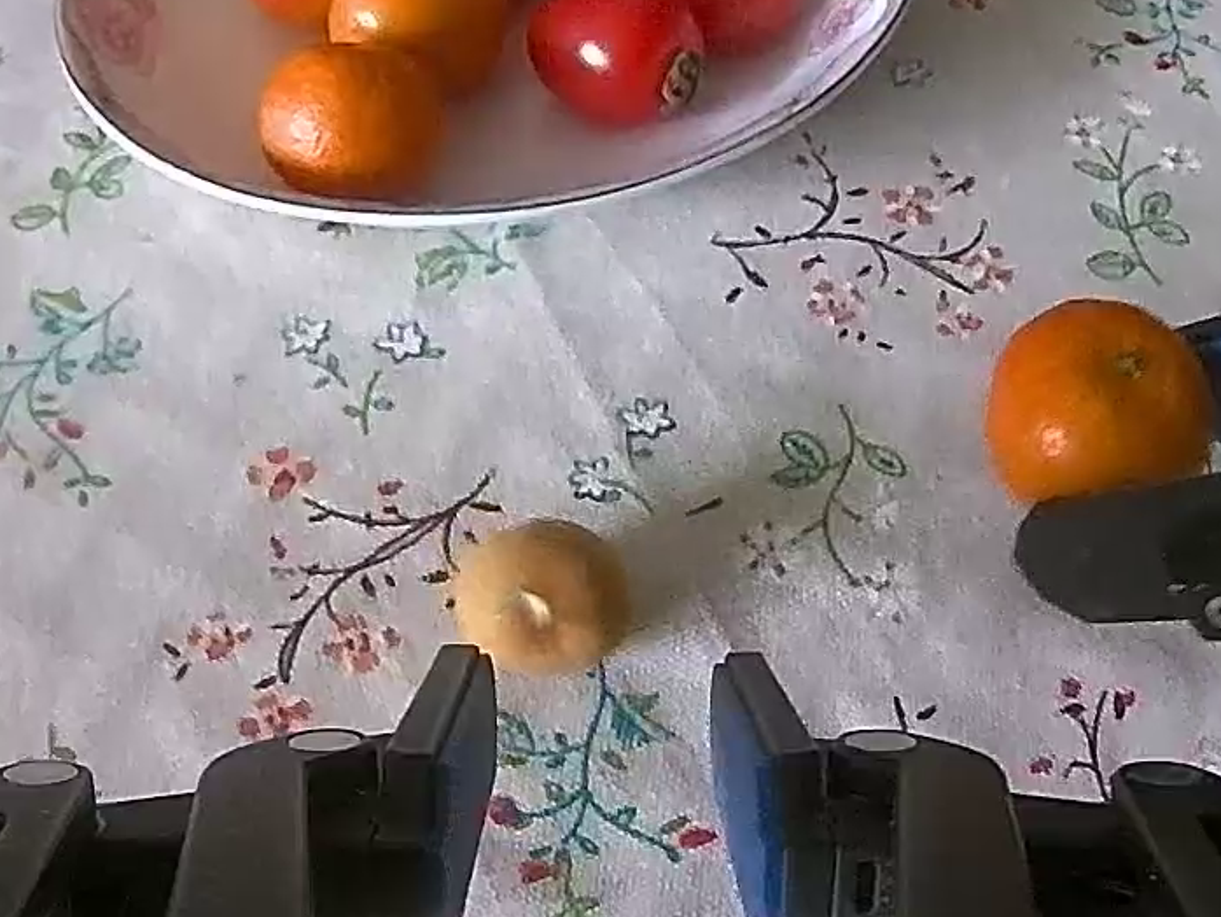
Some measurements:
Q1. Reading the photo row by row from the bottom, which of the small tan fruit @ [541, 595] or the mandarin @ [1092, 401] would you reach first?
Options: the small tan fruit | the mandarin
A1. the small tan fruit

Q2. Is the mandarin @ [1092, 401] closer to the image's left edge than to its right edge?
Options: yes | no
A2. no

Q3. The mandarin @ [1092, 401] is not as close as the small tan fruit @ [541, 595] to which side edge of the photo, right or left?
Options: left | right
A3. left

